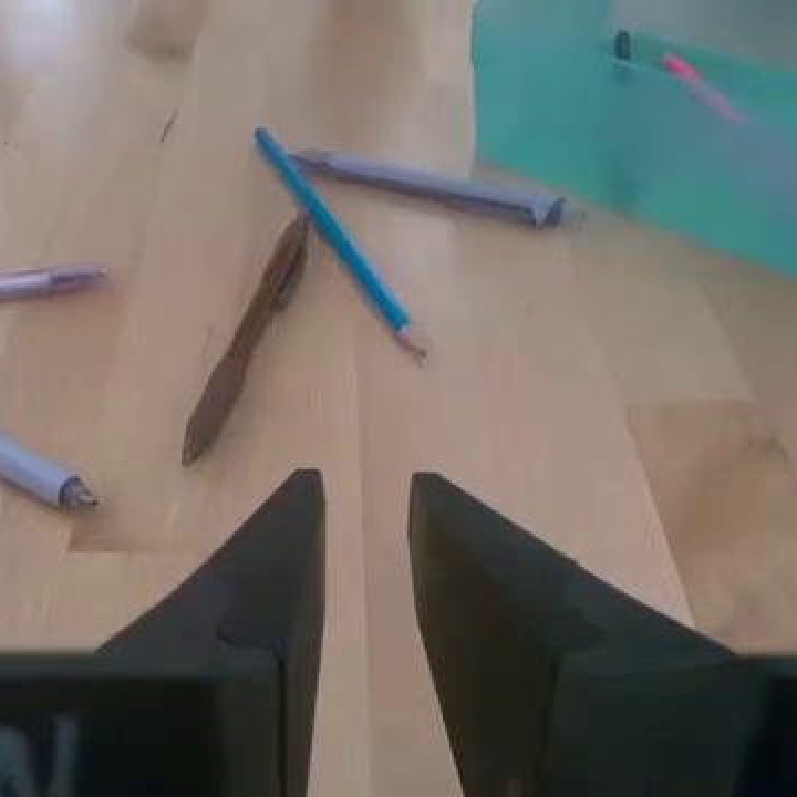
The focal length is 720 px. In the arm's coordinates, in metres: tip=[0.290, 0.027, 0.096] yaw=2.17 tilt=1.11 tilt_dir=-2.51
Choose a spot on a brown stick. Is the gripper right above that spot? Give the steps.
Brown stick: pixel (246, 344)
Going straight down, the gripper lands at: (374, 747)
Offset right in the picture: about -0.041 m
Offset up in the picture: about 0.146 m
Picture right, in the arm's axes = (cos(yaw), sin(yaw)) = (cos(2.17), sin(2.17)) = (-0.564, 0.826)
Picture up, in the arm's axes = (-sin(yaw), cos(yaw)) = (-0.826, -0.564)
Move = offset right * picture right + offset up * picture up = -0.041 * (-0.564, 0.826) + 0.146 * (-0.826, -0.564) = (-0.097, -0.116) m
Target = tip + move = (0.290, 0.027) + (-0.097, -0.116) = (0.193, -0.089) m
Distance to move = sqrt((-0.097)^2 + (-0.116)^2) = 0.151 m
Lined up (within 0.02 m)? 0.151 >= 0.02, so no
